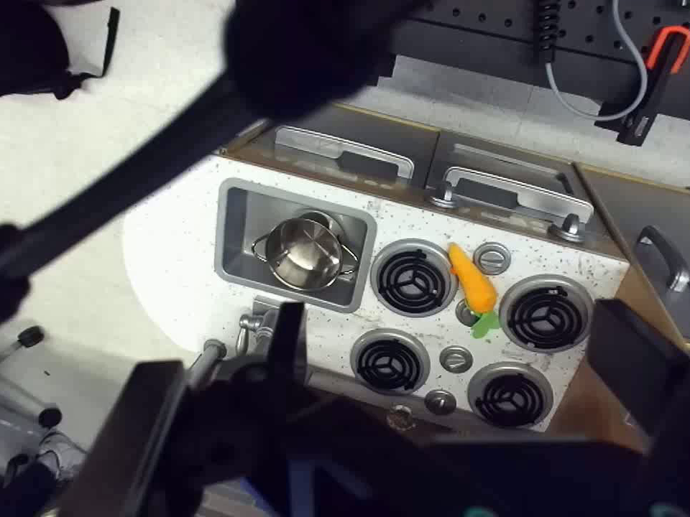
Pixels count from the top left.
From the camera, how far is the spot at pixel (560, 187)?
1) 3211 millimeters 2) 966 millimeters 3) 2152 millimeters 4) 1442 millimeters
2
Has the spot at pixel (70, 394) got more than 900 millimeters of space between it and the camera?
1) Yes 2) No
1
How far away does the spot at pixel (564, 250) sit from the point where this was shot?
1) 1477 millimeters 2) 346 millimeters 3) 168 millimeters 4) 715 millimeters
4
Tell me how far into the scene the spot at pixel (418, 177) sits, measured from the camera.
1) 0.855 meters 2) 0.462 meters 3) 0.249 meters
1
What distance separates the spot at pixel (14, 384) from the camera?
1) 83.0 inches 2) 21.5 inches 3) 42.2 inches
1
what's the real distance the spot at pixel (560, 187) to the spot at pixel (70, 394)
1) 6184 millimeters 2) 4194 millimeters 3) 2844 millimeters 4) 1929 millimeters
4
